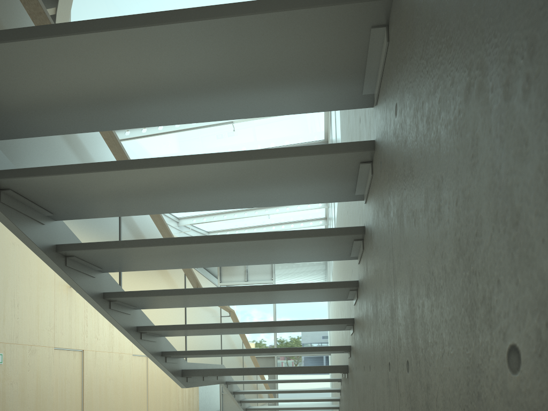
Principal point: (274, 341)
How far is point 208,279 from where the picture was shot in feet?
17.6

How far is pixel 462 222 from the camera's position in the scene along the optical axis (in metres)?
0.65

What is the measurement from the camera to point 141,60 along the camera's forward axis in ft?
4.45

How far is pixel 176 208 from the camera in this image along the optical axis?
2136 millimetres

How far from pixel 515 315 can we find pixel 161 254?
2094 mm

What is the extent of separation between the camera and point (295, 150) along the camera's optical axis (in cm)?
166

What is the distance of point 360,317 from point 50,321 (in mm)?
6547

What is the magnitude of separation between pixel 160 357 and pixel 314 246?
187 cm

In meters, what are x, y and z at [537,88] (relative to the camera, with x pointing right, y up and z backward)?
(0.24, 0.23, -0.42)

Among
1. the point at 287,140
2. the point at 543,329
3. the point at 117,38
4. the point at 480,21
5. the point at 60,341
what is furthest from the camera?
the point at 287,140

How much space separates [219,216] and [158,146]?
425cm

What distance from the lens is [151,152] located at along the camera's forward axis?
8.97m

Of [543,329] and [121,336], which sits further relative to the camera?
[121,336]

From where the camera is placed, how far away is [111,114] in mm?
1633

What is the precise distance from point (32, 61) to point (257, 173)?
802 millimetres

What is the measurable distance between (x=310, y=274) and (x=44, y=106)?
1468cm

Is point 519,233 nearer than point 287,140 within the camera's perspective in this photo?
Yes

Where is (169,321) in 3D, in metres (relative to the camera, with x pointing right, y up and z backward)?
(-0.91, 0.18, -3.95)

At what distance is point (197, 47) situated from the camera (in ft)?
4.30

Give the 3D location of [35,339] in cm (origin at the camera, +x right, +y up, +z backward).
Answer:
(-374, 3, -713)

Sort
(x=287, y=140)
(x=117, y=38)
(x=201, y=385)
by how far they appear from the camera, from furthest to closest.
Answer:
1. (x=287, y=140)
2. (x=201, y=385)
3. (x=117, y=38)

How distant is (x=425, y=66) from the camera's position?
840mm
